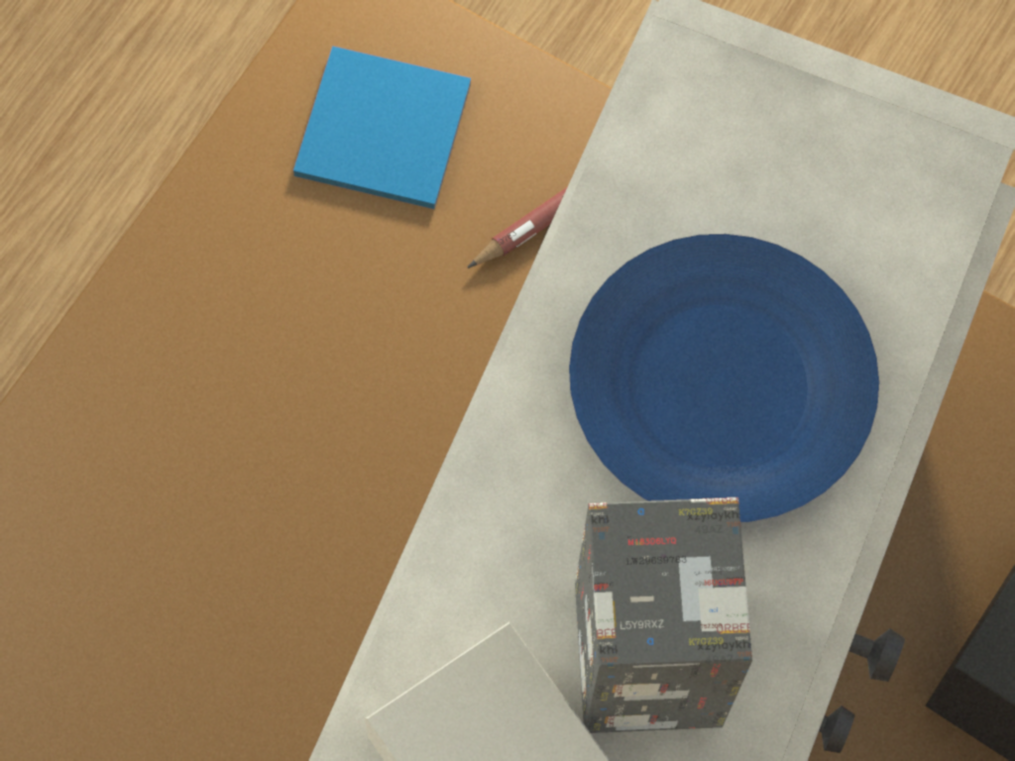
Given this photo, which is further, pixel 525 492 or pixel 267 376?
pixel 267 376

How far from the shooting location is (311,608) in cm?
151.8

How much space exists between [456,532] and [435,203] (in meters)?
0.482

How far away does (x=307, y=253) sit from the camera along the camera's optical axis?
5.269 ft

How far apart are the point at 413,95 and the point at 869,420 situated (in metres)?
0.558

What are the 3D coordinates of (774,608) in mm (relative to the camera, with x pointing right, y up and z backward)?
(127, -109, -1163)

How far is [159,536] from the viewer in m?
1.533

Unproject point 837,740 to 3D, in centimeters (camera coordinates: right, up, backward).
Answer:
(18.8, -20.5, -139.2)

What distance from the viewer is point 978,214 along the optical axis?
4.073ft

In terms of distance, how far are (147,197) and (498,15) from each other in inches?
15.87

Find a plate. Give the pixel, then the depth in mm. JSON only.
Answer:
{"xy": [725, 375], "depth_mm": 1202}

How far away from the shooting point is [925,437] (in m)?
1.218

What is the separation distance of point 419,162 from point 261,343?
6.41 inches

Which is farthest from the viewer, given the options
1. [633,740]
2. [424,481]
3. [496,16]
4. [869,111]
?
[496,16]

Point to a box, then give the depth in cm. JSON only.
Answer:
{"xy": [661, 614], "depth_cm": 103.3}

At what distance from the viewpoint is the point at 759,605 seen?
1.164 meters

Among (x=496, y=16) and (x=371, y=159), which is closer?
(x=371, y=159)

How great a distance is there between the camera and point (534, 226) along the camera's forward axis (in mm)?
1603

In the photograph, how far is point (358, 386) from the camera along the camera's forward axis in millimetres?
1573
